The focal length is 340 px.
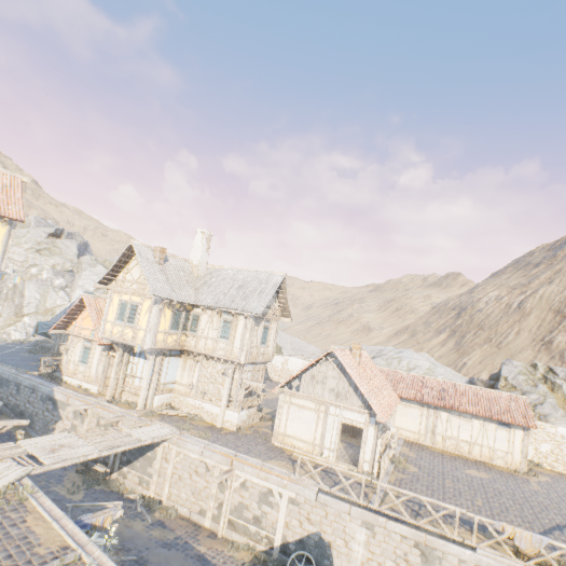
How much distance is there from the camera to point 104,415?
66.3 feet

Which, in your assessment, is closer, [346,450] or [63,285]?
[346,450]

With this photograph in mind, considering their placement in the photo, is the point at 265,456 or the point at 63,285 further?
the point at 63,285

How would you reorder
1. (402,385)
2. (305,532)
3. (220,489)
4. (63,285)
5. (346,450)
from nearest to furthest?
(305,532) → (220,489) → (346,450) → (402,385) → (63,285)

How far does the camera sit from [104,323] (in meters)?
21.6

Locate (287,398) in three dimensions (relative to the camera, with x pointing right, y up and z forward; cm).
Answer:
(26, -662, 1968)

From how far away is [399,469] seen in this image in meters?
18.8

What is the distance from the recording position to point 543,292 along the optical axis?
63.2 m

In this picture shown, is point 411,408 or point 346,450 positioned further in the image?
point 411,408

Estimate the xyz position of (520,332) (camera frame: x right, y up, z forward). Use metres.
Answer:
(40.11, -8.47, 57.30)

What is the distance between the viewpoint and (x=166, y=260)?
2274 centimetres

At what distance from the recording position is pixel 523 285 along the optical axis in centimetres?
7209

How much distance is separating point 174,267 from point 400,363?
1089 inches

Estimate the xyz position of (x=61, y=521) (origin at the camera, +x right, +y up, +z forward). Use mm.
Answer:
(-6441, -6971, 10208)

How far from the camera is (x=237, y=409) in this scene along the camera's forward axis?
68.7 feet

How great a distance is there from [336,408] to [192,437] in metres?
7.82

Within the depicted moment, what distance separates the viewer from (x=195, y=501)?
16.9 metres

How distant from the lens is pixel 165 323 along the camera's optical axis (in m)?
21.0

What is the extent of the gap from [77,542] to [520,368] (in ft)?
123

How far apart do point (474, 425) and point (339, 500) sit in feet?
46.8

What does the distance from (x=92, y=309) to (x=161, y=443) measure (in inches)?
432

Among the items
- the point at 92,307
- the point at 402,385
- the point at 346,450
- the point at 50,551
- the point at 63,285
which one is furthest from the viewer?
the point at 63,285

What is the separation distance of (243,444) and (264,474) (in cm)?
325
